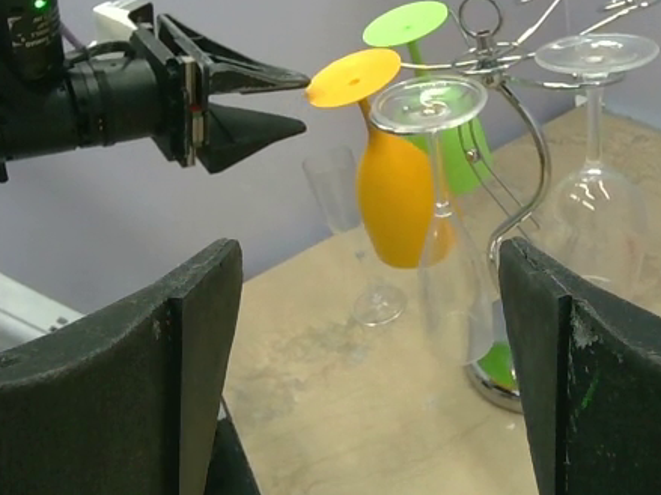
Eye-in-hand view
- Based on this wrist cam shot, is the stem at 593,95 left of where the TCP is now? Return JSON.
- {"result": false}
- What is the forward (approach-axis) distance from the jaw tips to the stem at 593,95, in cm? Return JSON.
- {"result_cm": 17.4}
